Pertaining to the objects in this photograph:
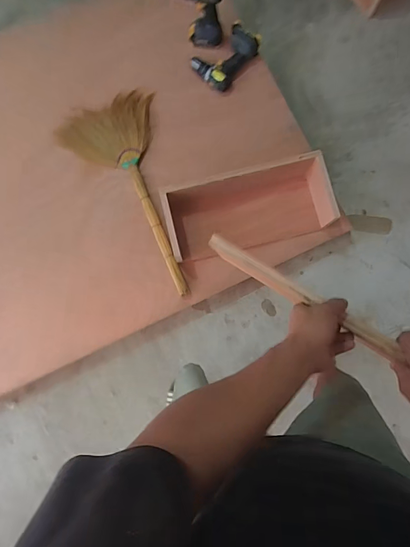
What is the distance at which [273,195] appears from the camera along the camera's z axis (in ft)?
3.813

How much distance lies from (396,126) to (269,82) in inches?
20.30

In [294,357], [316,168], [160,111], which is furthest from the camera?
[160,111]

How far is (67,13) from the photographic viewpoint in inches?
57.56

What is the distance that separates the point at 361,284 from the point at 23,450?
4.455ft

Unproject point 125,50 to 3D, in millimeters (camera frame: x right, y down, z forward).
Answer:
(-321, -895, 1420)

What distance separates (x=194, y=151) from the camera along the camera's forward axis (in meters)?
1.292

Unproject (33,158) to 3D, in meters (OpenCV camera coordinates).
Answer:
(-0.651, -0.435, 1.341)

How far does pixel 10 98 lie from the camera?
4.417 ft

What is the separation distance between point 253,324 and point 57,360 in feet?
2.340

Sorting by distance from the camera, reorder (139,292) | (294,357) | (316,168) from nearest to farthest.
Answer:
(294,357) → (316,168) → (139,292)

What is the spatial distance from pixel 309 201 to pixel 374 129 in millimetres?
490

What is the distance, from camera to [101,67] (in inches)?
55.03

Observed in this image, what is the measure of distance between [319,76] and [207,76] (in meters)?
0.535

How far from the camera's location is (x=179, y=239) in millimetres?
1187

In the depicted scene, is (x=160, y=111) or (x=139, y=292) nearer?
(x=139, y=292)

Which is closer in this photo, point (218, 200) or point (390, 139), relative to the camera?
point (218, 200)

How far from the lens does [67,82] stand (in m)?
1.359

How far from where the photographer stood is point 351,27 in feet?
4.562

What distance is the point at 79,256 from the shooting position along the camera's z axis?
1.254 m

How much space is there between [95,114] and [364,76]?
3.531 feet

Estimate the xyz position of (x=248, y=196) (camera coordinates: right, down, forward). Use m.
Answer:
(0.143, -0.252, 1.163)
